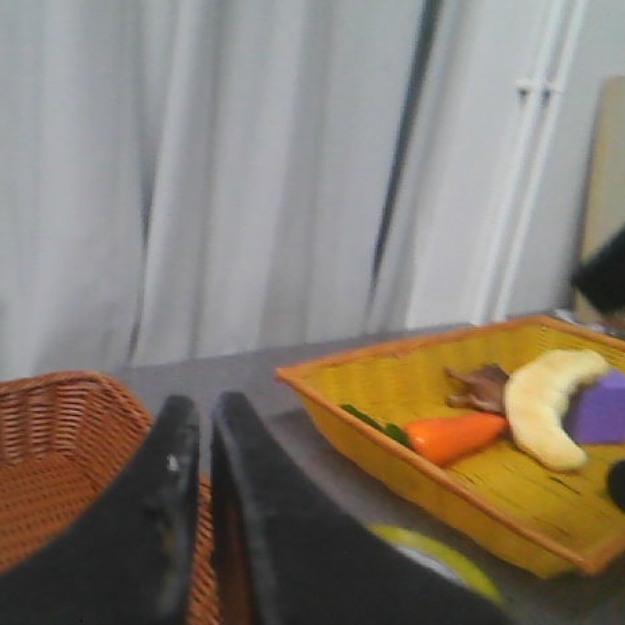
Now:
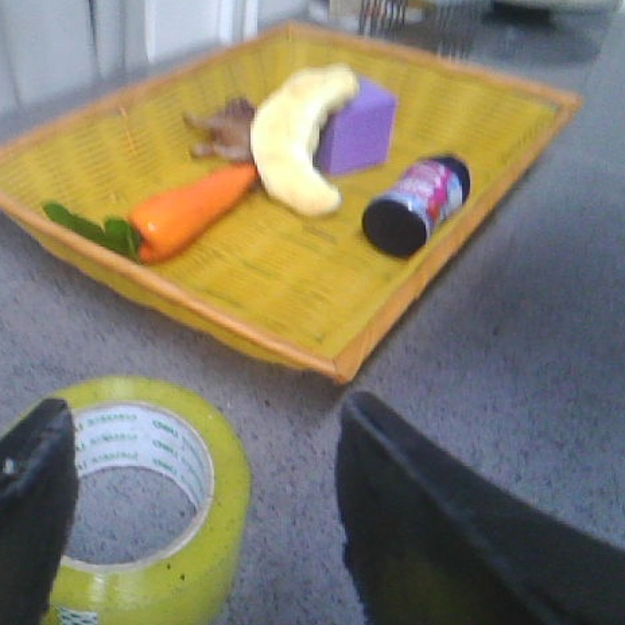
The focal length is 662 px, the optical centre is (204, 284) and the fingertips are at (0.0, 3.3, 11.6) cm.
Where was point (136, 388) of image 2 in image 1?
[417, 540]
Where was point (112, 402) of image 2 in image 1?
[400, 542]
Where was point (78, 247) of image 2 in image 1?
[372, 434]
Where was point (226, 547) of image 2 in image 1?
out of view
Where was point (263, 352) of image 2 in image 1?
[520, 544]
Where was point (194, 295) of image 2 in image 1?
[465, 484]
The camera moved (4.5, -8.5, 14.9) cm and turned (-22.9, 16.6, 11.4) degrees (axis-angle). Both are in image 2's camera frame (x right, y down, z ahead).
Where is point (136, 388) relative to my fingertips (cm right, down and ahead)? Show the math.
Same point in image 1: (417, 540)
Lens distortion: small
Corrected for the turn = (417, 540) rotated by (22.9, -16.6, -11.4) degrees = (227, 235)
Disparity in y = 235 − 388 = -153 px
Pixels from centre = 235 − 284 = -49 px
Depth = (focal length × move down − pixels from centre × move ahead) ÷ disparity = (662 × (-8.5) − (-49) × 14.9) ÷ (-153) = (-5627 − (-730.1)) ÷ (-153) = -4896.9 ÷ (-153) = 32.0 cm
Right of the camera = (x − centre x) × depth ÷ focal length = (136 − 204) × 32.0 ÷ 662 = -3.3 cm
Down from the camera = (y − centre y) × depth ÷ focal length = (388 − 284) × 32.0 ÷ 662 = 5.0 cm
From the fingertips = (right, down, depth) − fingertips = (-3.3, 5.0, 32.0) − (0.0, 3.3, 11.6) = (-3.3, 1.7, 20.4) cm
Would the fingertips close on that exact spot? no
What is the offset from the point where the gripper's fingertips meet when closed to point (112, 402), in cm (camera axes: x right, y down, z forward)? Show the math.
Same point in image 1: (400, 542)
Lens distortion: small
Corrected for the turn = (400, 542) rotated by (22.9, -16.6, -11.4) degrees = (213, 240)
Disparity in y = 240 − 402 = -162 px
Pixels from centre = 240 − 284 = -44 px
Depth = (focal length × move down − pixels from centre × move ahead) ÷ disparity = (662 × (-8.5) − (-44) × 14.9) ÷ (-162) = (-5627 − (-655.6)) ÷ (-162) = -4971.4 ÷ (-162) = 30.7 cm
Right of the camera = (x − centre x) × depth ÷ focal length = (112 − 204) × 30.7 ÷ 662 = -4.3 cm
Down from the camera = (y − centre y) × depth ÷ focal length = (402 − 284) × 30.7 ÷ 662 = 5.5 cm
From the fingertips = (right, down, depth) − fingertips = (-4.3, 5.5, 30.7) − (0.0, 3.3, 11.6) = (-4.3, 2.2, 19.1) cm
Would the fingertips close on that exact spot? no
